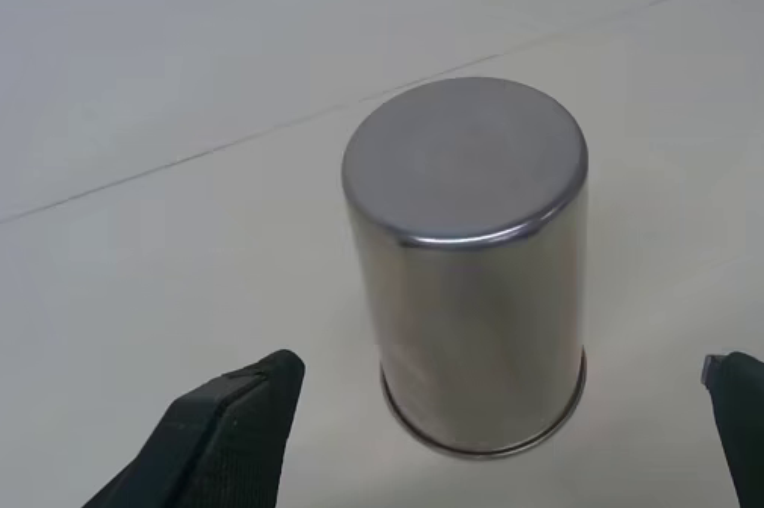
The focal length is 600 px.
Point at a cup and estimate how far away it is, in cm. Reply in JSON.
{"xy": [469, 263], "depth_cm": 11.2}
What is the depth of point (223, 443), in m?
0.070
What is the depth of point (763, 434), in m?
0.081
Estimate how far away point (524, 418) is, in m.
0.156
